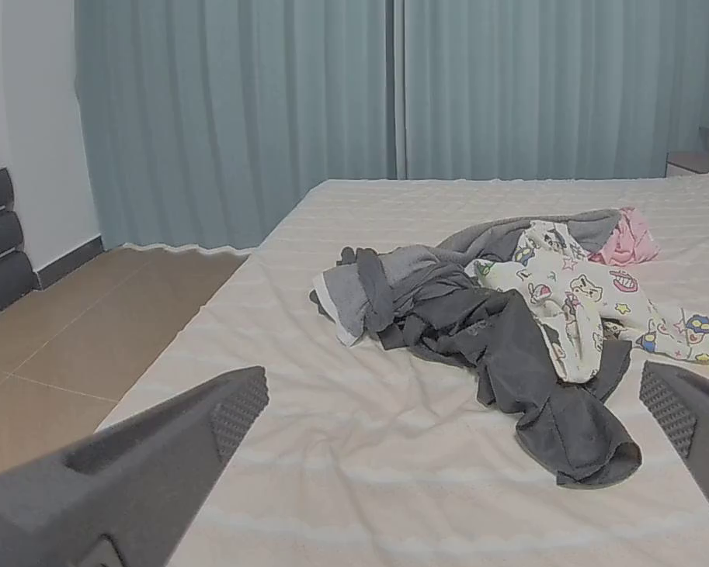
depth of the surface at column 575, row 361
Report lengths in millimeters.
421 mm.
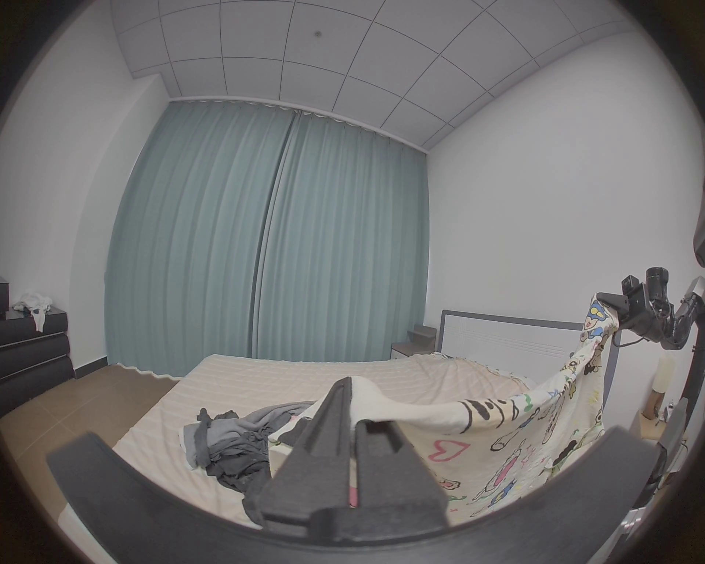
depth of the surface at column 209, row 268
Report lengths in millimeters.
1338 mm.
